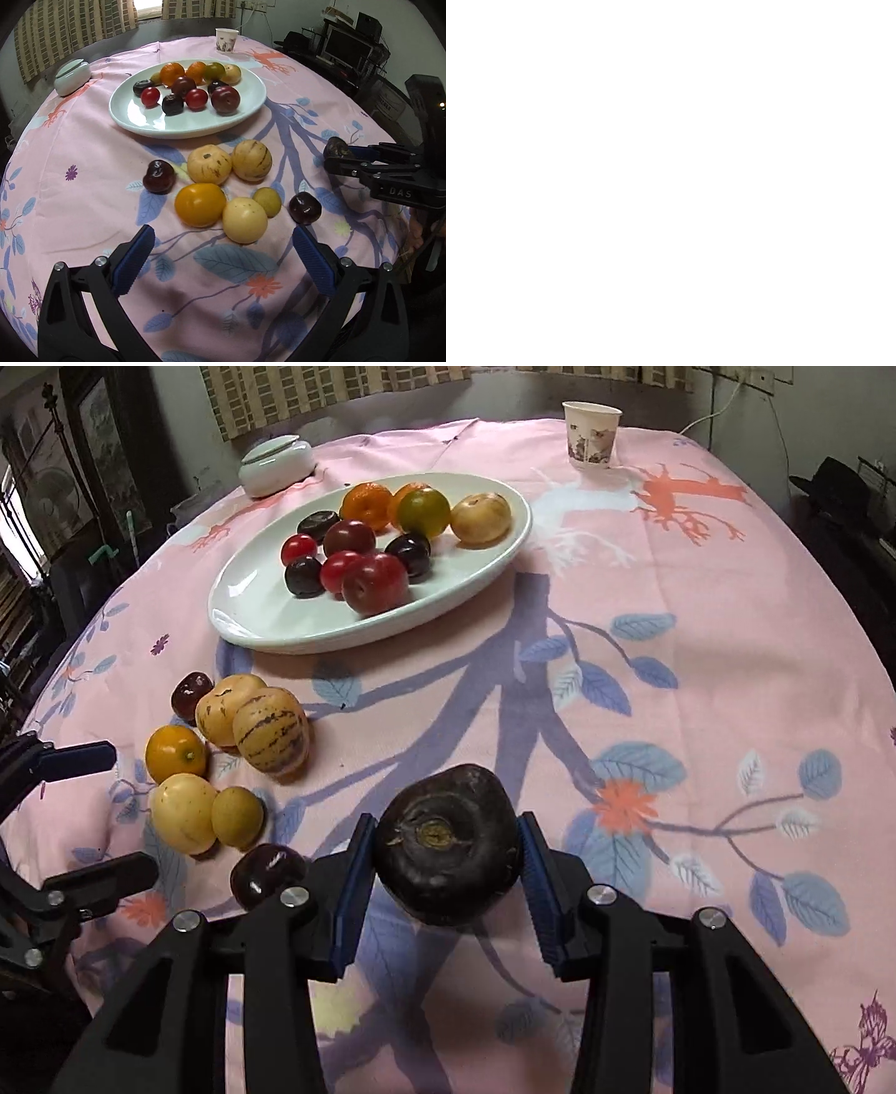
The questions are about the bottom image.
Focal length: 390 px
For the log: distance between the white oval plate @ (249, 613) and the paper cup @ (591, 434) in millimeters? 413 millimetres.
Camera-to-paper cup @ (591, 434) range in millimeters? 325 millimetres.
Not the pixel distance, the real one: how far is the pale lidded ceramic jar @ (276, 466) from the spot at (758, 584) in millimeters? 659 millimetres.
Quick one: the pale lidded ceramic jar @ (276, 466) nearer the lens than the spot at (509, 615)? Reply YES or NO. NO.
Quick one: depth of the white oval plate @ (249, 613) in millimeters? 259 millimetres.
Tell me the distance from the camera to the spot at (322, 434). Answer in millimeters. 983 millimetres.
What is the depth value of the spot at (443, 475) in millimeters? 307 millimetres.
